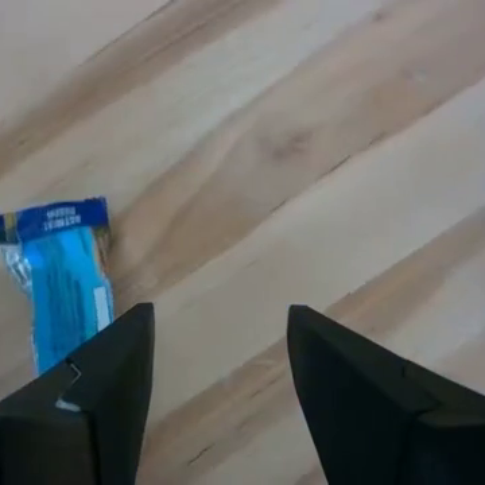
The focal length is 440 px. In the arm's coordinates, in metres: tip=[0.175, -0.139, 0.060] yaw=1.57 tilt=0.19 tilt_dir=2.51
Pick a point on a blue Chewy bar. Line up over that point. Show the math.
Blue Chewy bar: at (50, 237)
Where the gripper would land: (189, 264)
Error right in the picture ≈ -0.049 m
Error up in the picture ≈ 0.015 m
Picture right, in the arm's axes = (cos(yaw), sin(yaw)) = (cos(1.57), sin(1.57)) = (0.001, 1.000)
Picture up, in the arm's axes = (-sin(yaw), cos(yaw)) = (-1.000, 0.001)
Move = error right × picture right + error up × picture up = -0.049 × (0.001, 1.000) + 0.015 × (-1.000, 0.001) = (-0.015, -0.049) m
Goal = tip + move = (0.175, -0.139) + (-0.015, -0.049) = (0.160, -0.188) m
Length of the move = √((-0.015)² + (-0.049)²) = 0.051 m
Lined up before moving (within 0.02 m)? 0.051 ≥ 0.02, so no
